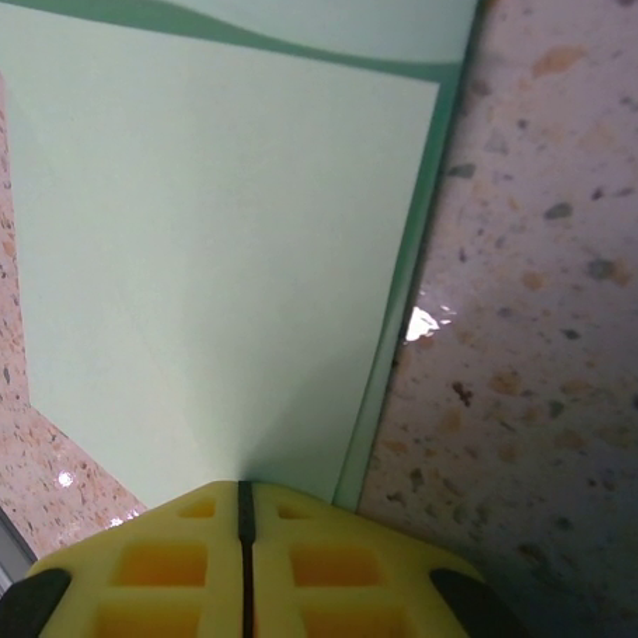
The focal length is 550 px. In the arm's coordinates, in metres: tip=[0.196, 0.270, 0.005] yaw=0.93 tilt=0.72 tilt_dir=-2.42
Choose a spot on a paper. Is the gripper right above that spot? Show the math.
Paper: at (211, 247)
Going straight down, the gripper lands at: (254, 506)
Gap right in the image ≈ -0.008 m
Gap up in the image ≈ 0.044 m
Image right, in the arm's axes = (cos(yaw), sin(yaw)) = (cos(0.93), sin(0.93)) = (0.598, 0.802)
Image up, in the arm's axes = (-sin(yaw), cos(yaw)) = (-0.802, 0.598)
Move = gap right × image right + gap up × image up = -0.008 × (0.598, 0.802) + 0.044 × (-0.802, 0.598) = (-0.040, 0.020) m
Goal = tip + move = (0.196, 0.270) + (-0.040, 0.020) = (0.156, 0.290) m
Distance to move = √((-0.040)² + 0.020²) = 0.045 m
Lined up (within 0.02 m)? 0.045 ≥ 0.02, so no
